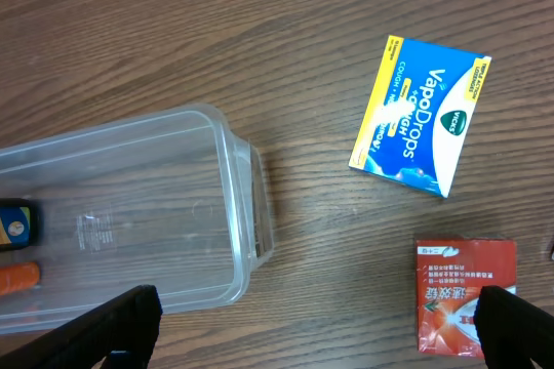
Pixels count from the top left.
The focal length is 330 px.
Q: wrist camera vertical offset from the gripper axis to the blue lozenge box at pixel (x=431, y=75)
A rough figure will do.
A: 40 millimetres up
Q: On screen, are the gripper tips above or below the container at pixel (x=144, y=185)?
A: below
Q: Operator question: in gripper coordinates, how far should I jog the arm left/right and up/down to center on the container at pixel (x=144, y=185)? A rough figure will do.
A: 173 millimetres left, 70 millimetres down
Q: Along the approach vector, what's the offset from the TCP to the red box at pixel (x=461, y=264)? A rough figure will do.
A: around 130 millimetres
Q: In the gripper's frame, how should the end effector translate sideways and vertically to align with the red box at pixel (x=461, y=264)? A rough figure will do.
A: 110 millimetres right, 88 millimetres down
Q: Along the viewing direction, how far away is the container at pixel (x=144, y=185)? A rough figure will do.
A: around 336 millimetres
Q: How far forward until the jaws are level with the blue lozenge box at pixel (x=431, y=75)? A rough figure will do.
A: around 200 millimetres
